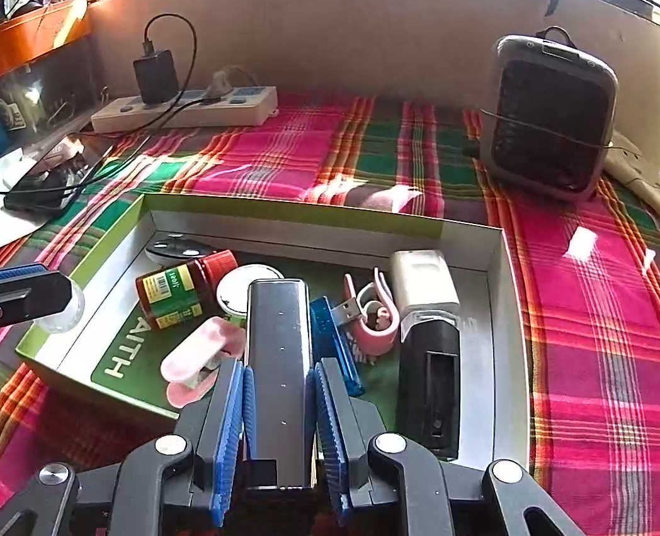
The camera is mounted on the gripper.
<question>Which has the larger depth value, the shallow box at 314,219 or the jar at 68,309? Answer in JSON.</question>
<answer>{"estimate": "shallow box"}</answer>
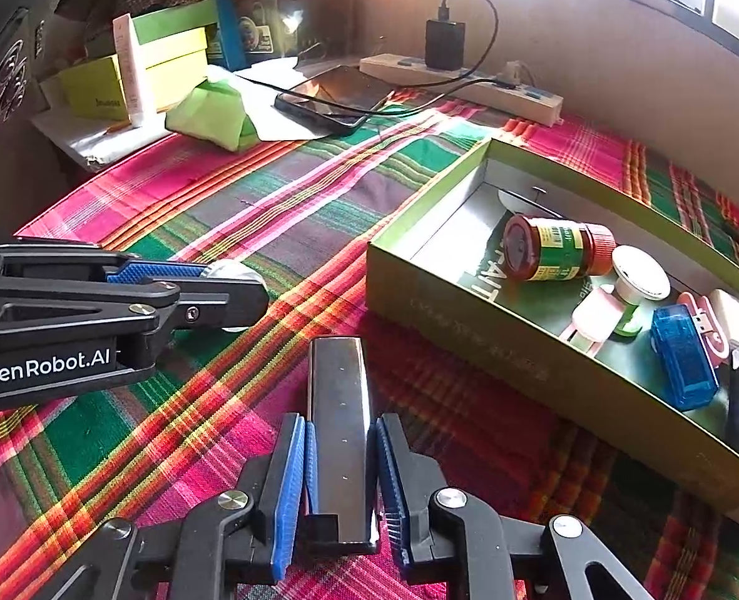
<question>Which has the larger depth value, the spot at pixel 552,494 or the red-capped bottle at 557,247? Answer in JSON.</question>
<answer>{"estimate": "red-capped bottle at 557,247"}</answer>
